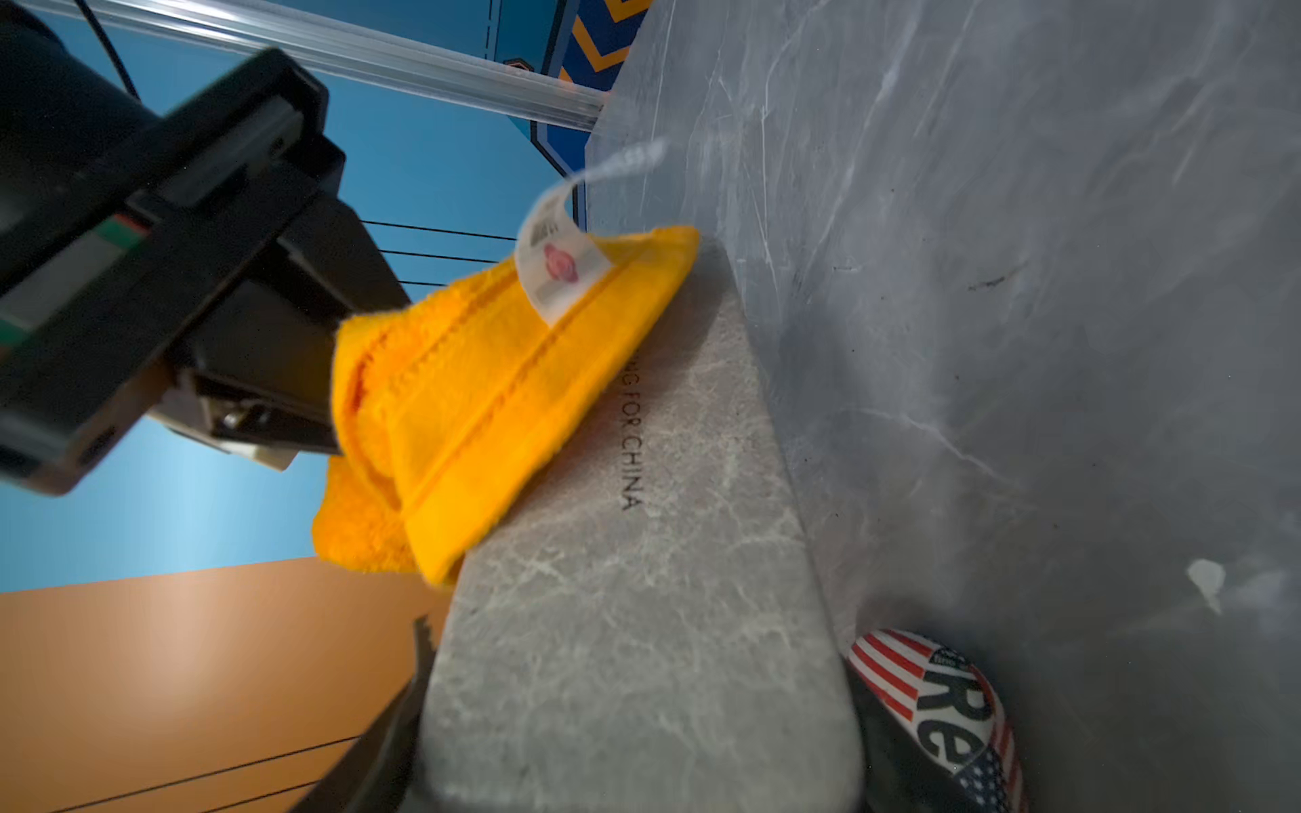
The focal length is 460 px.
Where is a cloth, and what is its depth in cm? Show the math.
Position in the image: (493, 395)
Opposite edges: (403, 310), (567, 440)
Apparent size = √((567 − 403)² + (440 − 310)²) = 209 px
Real size ≈ 4.4 cm
Distance = focal length × real size ÷ apparent size = 460 × 4.4 ÷ 209 = 9.7 cm
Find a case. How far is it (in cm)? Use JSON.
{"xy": [633, 633], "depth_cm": 7.5}
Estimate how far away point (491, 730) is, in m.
0.067
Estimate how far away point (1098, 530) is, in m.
0.152
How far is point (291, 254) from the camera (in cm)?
10.1
